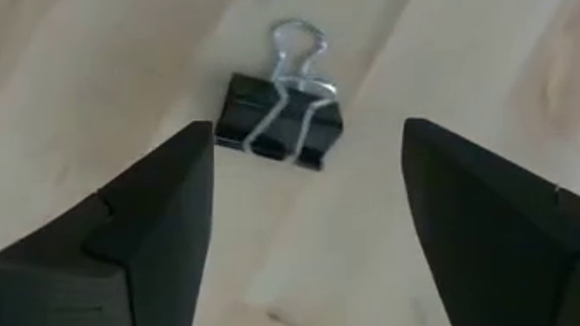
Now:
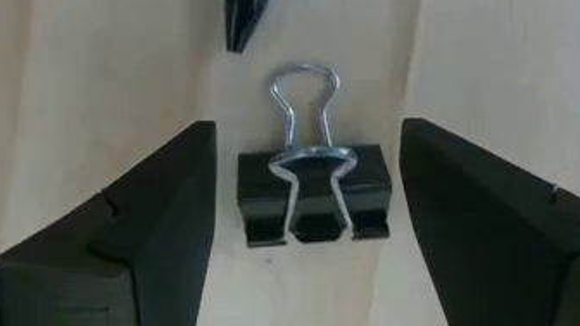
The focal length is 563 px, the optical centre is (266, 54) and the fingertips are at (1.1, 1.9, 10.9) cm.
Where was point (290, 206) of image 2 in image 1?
[265, 121]
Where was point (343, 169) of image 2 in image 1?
[321, 103]
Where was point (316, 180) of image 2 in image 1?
[298, 104]
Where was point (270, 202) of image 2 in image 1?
[251, 112]
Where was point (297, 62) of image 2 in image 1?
[300, 20]
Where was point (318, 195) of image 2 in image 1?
[290, 118]
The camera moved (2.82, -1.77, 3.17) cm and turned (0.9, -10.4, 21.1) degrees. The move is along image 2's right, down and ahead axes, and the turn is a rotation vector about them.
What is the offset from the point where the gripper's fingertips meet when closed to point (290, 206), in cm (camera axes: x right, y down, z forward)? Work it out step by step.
Same point in image 1: (265, 121)
Lens distortion: small
Corrected for the turn = (265, 121) rotated by (-0.9, 10.4, -21.1) degrees = (393, 108)
Parallax in x = 393 − 290 = 103 px
Pixels from centre = 393 − 266 = 127 px
Depth = (focal length × move right − pixels from centre × move ahead) ÷ parallax = (563 × 2.82 − 127 × 3.17) ÷ 103 = (1587.66 − 402.59) ÷ 103 = 1185.07 ÷ 103 = 11.5 cm
Right of the camera = (x − centre x) × depth ÷ focal length = (290 − 266) × 11.5 ÷ 563 = 0.5 cm
Down from the camera = (y − centre y) × depth ÷ focal length = (206 − 54) × 11.5 ÷ 563 = 3.1 cm
From the fingertips = (right, down, depth) − fingertips = (0.5, 3.1, 11.5) − (1.1, 1.9, 10.9) = (-0.6, 1.2, 0.6) cm
Between the fingers? maybe
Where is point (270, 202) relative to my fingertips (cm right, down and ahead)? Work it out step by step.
Same point in image 1: (251, 112)
Lens distortion: small
Corrected for the turn = (251, 112) rotated by (-0.9, 10.4, -21.1) degrees = (376, 104)
Parallax in x = 376 − 270 = 106 px
Pixels from centre = 376 − 266 = 110 px
Depth = (focal length × move right − pixels from centre × move ahead) ÷ parallax = (563 × 2.82 − 110 × 3.17) ÷ 106 = (1587.66 − 348.7) ÷ 106 = 1238.96 ÷ 106 = 11.7 cm
Right of the camera = (x − centre x) × depth ÷ focal length = (270 − 266) × 11.7 ÷ 563 = 0.1 cm
Down from the camera = (y − centre y) × depth ÷ focal length = (202 − 54) × 11.7 ÷ 563 = 3.1 cm
From the fingertips = (right, down, depth) − fingertips = (0.1, 3.1, 11.7) − (1.1, 1.9, 10.9) = (-1.0, 1.2, 0.8) cm
Between the fingers? maybe
